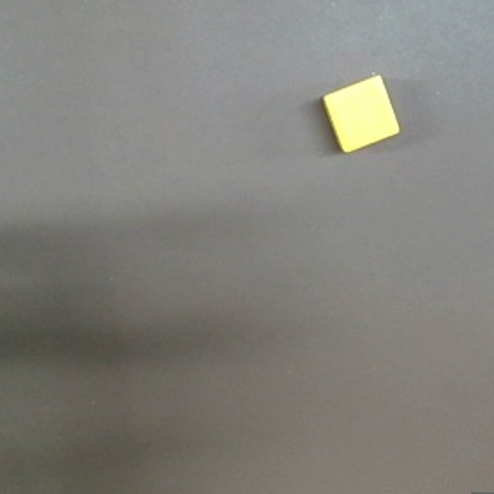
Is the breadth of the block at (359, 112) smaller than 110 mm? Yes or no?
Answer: yes
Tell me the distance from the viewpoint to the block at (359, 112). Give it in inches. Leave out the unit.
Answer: 22.0
